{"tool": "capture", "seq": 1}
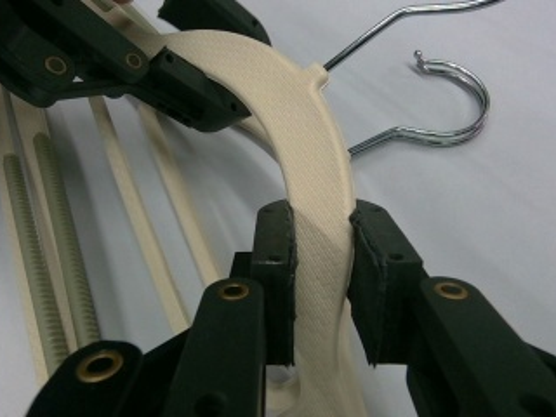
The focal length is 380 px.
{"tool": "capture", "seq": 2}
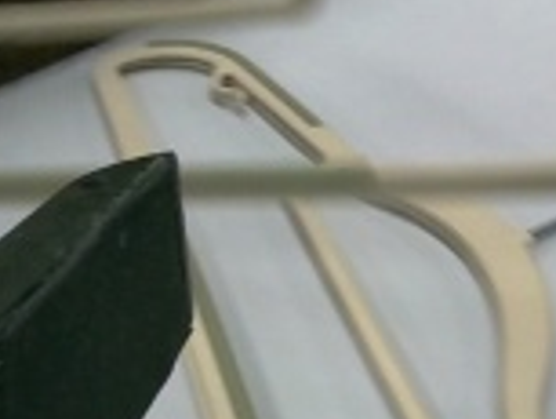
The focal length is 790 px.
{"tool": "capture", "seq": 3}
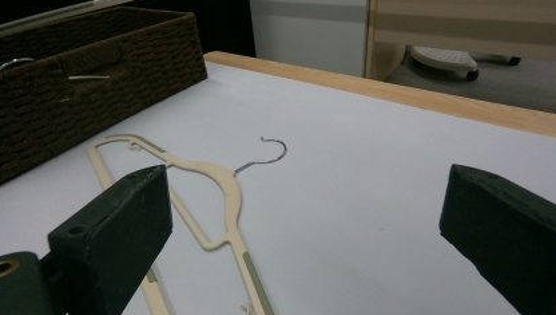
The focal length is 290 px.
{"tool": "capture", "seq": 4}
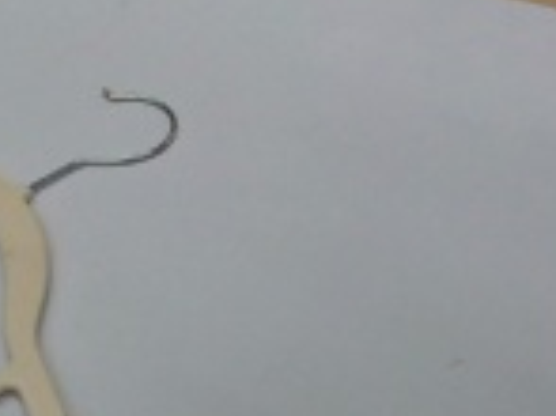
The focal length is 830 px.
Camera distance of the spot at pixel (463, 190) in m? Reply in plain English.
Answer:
The distance between the lens and the spot at pixel (463, 190) is 0.329 m.
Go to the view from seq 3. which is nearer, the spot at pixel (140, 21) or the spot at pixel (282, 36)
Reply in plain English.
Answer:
In the comparison between the spot at pixel (140, 21) and the spot at pixel (282, 36), the closer to the camera is the spot at pixel (140, 21).
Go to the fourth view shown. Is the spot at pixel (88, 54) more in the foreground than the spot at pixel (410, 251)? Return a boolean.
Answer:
false
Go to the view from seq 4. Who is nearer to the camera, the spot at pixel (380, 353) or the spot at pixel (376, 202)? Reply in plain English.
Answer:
Between the spot at pixel (380, 353) and the spot at pixel (376, 202), the one more in the foreground is the spot at pixel (380, 353).
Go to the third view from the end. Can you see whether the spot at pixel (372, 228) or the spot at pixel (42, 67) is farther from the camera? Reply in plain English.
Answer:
In terms of distance to the camera, between the spot at pixel (372, 228) and the spot at pixel (42, 67) the larger belongs to the spot at pixel (42, 67).
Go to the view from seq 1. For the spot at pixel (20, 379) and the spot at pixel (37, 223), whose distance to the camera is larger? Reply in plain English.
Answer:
Of the spot at pixel (20, 379) and the spot at pixel (37, 223), the one farther from the camera is the spot at pixel (37, 223).
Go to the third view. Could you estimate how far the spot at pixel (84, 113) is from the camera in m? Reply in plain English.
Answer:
In camera coordinates, the spot at pixel (84, 113) has a depth of 0.418 m.
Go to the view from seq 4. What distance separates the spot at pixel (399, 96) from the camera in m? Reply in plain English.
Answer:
The camera sees the spot at pixel (399, 96) at a depth of 0.373 m.
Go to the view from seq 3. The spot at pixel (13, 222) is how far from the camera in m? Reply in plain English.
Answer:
Along the camera's viewing axis, the spot at pixel (13, 222) is 0.321 m out.
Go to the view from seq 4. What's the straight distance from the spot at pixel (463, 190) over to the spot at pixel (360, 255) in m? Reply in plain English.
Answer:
The segment joining the spot at pixel (463, 190) and the spot at pixel (360, 255) has a length of 0.052 m.
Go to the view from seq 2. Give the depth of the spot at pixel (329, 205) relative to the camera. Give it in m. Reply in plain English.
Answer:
The range from the camera to the spot at pixel (329, 205) is 0.336 m.
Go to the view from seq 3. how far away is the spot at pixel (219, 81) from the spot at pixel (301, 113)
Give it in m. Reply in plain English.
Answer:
The estimated distance from the spot at pixel (219, 81) to the spot at pixel (301, 113) is 0.206 m.
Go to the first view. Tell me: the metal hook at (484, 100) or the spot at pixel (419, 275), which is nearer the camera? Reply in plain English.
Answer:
Comparing the metal hook at (484, 100) with the spot at pixel (419, 275), the nearer to the camera is the spot at pixel (419, 275).
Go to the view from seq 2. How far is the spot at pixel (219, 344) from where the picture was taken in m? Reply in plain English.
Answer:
From the lens, the spot at pixel (219, 344) is about 0.292 m away.
